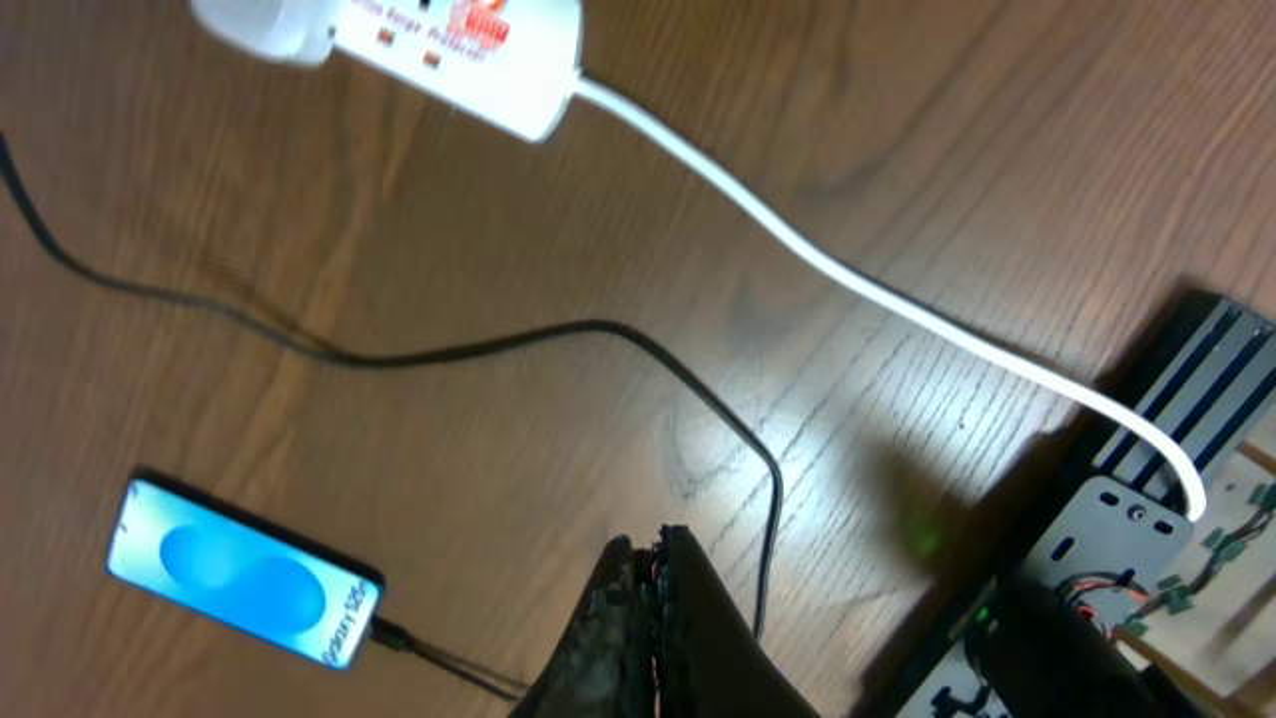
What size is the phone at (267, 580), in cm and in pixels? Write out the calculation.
Physical span ≈ 15.5 cm
Edges: (121, 518), (369, 623)
Span in the image = √((369 - 121)² + (623 - 518)²) = 269 px
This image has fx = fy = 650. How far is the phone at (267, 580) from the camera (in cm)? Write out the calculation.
Distance from the camera = focal length × physical span / span in the image = 650 × 15.5 / 269 = 37.5 cm
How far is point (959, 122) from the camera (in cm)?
31.1
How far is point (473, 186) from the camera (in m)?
0.33
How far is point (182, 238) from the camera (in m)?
0.34
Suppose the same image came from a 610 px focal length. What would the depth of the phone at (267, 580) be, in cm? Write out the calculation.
Distance from the camera = focal length × physical span / span in the image = 610 × 15.5 / 269 = 35.1 cm
